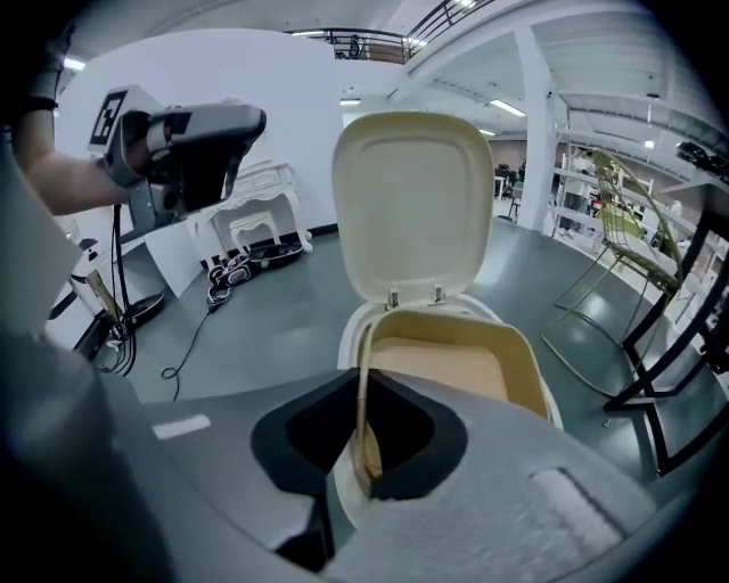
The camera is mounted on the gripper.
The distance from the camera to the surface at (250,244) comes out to 1.61 meters.
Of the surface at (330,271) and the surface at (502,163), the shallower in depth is the surface at (330,271).
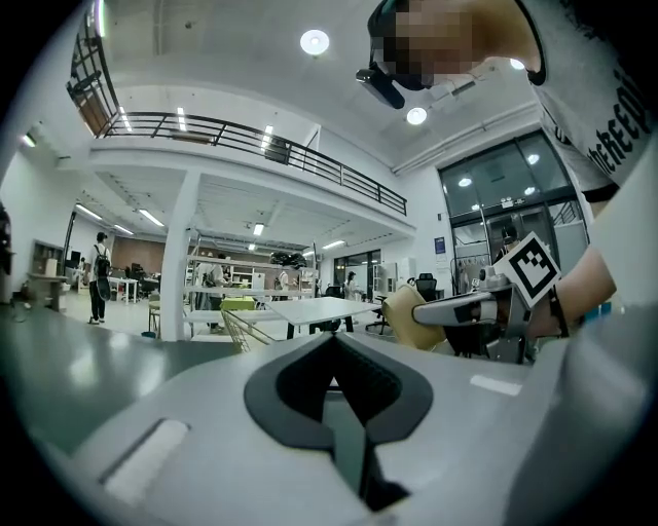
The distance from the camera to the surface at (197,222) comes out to 3.69 meters.
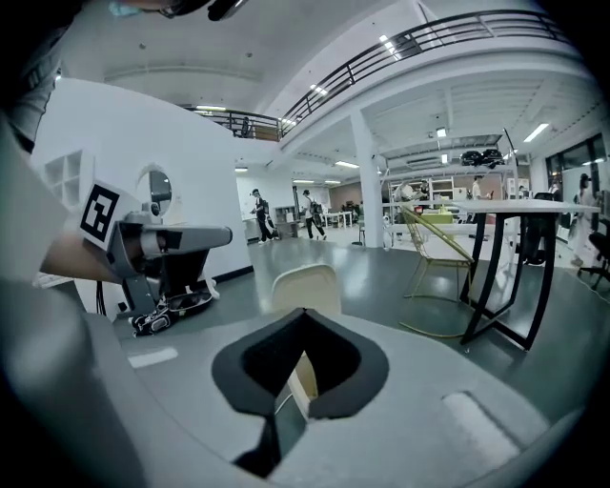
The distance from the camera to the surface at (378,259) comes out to 1.79 meters.
